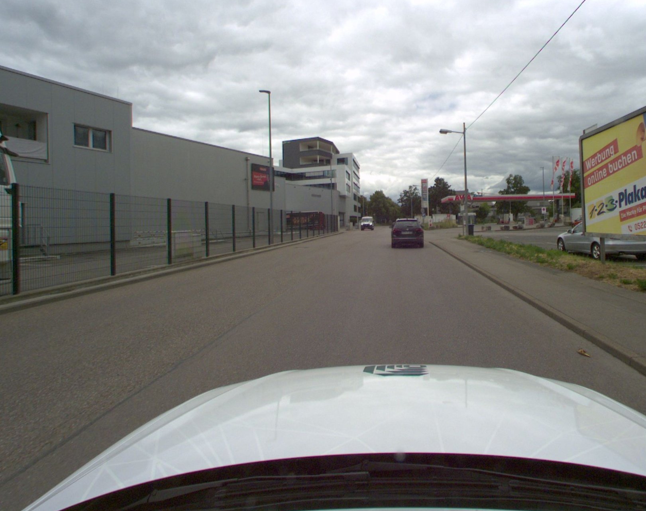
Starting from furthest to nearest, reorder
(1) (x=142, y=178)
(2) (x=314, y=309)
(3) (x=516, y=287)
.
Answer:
(1) (x=142, y=178), (3) (x=516, y=287), (2) (x=314, y=309)

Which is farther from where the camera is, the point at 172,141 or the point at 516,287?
the point at 172,141

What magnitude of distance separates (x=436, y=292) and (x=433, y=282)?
132 cm

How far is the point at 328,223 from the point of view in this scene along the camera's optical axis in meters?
43.2

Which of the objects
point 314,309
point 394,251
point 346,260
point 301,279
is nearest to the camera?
point 314,309

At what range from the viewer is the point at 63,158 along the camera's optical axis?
2459cm

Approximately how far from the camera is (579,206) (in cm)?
996

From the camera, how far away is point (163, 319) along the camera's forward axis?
6874 millimetres

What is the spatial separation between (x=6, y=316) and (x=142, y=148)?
3092 cm

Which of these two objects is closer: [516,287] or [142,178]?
[516,287]

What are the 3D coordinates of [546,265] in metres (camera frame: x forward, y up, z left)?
(10.65, -0.31, -6.69)

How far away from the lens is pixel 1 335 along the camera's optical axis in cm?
638

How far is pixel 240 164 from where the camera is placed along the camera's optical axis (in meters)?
44.7

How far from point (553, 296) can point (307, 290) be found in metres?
5.13

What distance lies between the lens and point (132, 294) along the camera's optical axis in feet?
30.7

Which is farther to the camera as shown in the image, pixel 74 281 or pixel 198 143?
pixel 198 143

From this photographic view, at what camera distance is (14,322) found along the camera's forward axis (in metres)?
7.07

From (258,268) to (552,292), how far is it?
9162 mm

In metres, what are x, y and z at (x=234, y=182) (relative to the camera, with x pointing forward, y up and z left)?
(44.16, 8.00, 9.26)

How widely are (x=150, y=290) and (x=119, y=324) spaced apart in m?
3.50

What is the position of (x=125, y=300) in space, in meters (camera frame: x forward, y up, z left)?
(8.81, -0.84, 3.88)

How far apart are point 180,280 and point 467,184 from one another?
810 inches

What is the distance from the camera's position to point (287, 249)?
74.0ft
